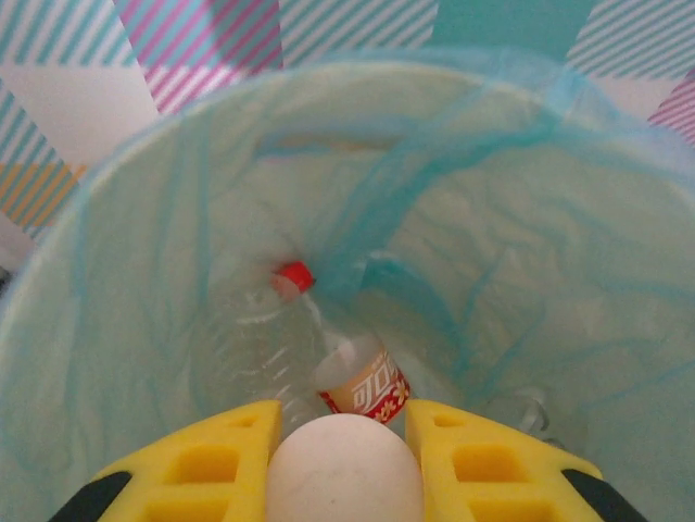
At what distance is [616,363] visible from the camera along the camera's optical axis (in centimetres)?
19.9

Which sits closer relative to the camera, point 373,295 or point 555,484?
point 555,484

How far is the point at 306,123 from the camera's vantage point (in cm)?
19.8

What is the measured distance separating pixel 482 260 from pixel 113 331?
21.4 cm

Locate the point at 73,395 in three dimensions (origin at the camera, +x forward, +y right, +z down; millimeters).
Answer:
(144, -91, 45)

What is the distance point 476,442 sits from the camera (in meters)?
0.070

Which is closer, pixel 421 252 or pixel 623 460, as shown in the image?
pixel 623 460

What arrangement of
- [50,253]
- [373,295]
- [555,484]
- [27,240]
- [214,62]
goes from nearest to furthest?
[555,484] → [50,253] → [214,62] → [373,295] → [27,240]

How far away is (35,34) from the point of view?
0.780ft

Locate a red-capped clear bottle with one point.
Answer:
[272,326]

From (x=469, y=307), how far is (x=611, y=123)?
0.165m

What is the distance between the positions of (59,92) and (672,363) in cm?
36.3

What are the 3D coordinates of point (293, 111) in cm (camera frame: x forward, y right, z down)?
(19.0, -2.1, -6.7)

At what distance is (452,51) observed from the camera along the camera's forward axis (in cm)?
25.7

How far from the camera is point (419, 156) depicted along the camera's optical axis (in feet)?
0.745

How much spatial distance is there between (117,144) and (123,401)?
0.220 meters

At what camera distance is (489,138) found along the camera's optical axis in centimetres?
20.5

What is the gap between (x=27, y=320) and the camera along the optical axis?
5.32 inches

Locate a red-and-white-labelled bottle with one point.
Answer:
[364,386]
